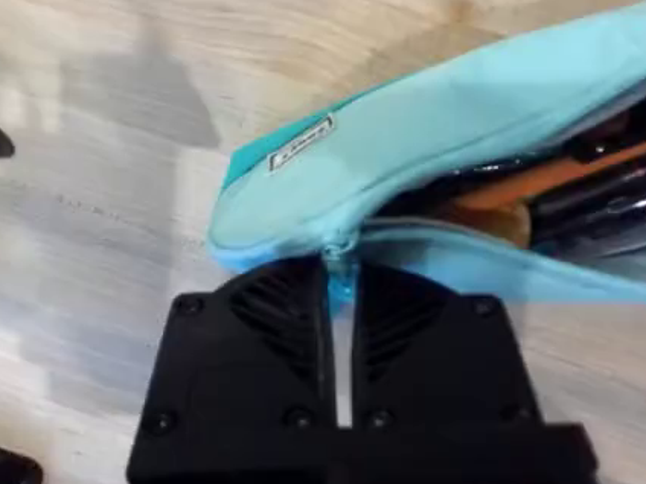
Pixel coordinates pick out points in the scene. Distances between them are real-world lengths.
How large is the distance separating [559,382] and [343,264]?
0.15m

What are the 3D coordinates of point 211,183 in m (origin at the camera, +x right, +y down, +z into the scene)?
(-0.056, -0.030, 0.281)

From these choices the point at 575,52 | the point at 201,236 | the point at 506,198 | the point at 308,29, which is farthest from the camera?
the point at 201,236

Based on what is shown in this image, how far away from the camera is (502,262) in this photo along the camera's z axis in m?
0.19

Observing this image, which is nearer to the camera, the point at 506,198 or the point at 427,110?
the point at 427,110

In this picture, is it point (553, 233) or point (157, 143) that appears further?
point (157, 143)

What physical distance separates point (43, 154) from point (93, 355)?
0.11 m

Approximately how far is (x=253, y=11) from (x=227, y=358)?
18.5cm

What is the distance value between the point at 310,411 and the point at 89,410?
23.0 centimetres

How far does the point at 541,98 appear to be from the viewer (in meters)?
0.18

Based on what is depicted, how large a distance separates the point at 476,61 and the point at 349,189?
0.07 m

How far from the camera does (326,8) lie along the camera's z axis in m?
0.26

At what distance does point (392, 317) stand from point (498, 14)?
17.3cm

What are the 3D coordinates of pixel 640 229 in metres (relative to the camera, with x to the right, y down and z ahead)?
(0.127, -0.005, 0.219)

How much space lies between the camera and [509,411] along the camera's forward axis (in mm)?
120

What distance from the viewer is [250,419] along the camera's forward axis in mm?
123

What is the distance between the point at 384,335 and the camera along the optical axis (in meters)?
0.14

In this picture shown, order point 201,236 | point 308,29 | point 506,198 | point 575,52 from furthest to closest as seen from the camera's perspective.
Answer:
point 201,236 → point 308,29 → point 506,198 → point 575,52

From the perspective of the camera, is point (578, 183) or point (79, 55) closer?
point (578, 183)

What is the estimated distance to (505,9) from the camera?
0.25m

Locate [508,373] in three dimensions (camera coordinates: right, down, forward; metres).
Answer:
(0.042, 0.030, 0.127)

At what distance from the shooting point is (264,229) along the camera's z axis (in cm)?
20.6

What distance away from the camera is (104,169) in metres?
0.29
